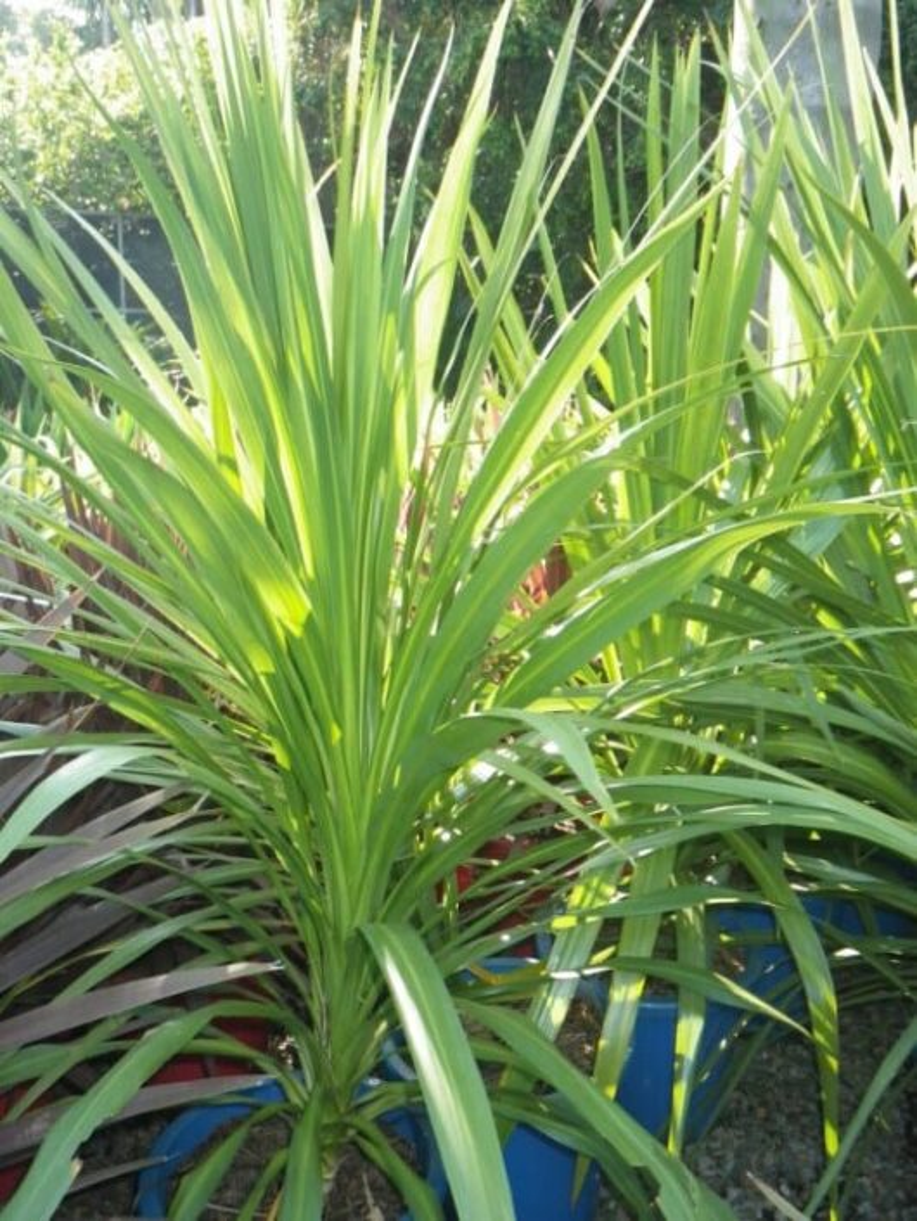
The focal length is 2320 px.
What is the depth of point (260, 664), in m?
1.905
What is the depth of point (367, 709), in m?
1.931
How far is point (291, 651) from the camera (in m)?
1.893
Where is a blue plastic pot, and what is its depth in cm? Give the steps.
Pixel: (229, 1112)
Edge pixels: (149, 1154), (429, 1137)
Apparent size = √((429 - 149)² + (1154 - 1137)²) = 281 px
Actual size ≈ 26.0 cm
Distance = focal length × actual size / apparent size = 2320 × 26.0 / 281 = 214.7 cm
